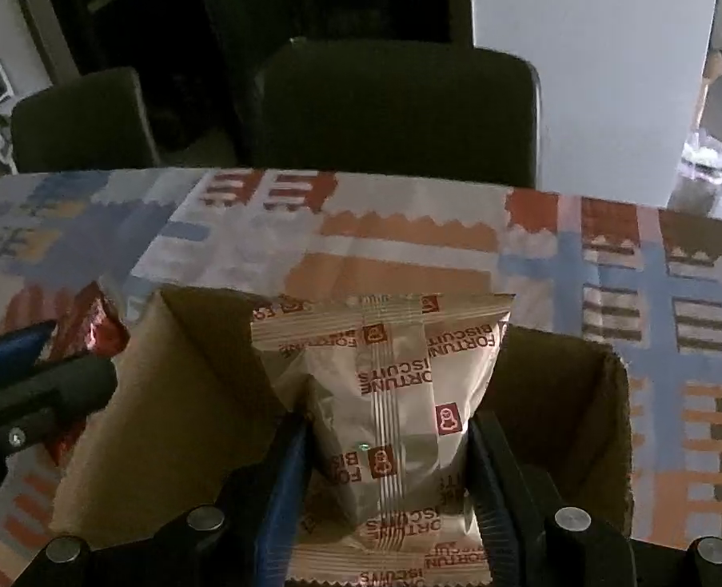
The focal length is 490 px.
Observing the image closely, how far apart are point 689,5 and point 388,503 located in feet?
4.175

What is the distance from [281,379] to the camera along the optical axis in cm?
11.7

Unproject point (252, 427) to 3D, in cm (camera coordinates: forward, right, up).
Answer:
(34.9, -8.1, -9.9)

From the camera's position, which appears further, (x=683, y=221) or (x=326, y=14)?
(x=326, y=14)

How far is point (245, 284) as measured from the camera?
464 mm

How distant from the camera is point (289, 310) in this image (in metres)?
0.127

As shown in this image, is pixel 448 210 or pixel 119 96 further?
pixel 119 96

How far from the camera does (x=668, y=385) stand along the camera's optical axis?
0.323 metres

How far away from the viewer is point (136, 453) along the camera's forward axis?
23.6 cm

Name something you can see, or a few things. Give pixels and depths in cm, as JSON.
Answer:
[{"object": "tabletop", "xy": [701, 287], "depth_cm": 37.6}, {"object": "beige biscuit packet", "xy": [389, 383], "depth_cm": 11.0}, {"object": "open cardboard box", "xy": [605, 423], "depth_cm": 18.8}]

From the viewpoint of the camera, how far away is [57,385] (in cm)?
11.3

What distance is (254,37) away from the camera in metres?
1.368

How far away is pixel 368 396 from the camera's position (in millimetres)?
109

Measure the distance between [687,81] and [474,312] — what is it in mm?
1284

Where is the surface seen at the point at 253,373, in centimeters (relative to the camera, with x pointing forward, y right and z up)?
(29.3, -6.6, -4.9)

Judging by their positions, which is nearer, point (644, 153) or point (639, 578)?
point (639, 578)

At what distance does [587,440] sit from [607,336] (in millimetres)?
176

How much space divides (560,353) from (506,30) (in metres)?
1.113
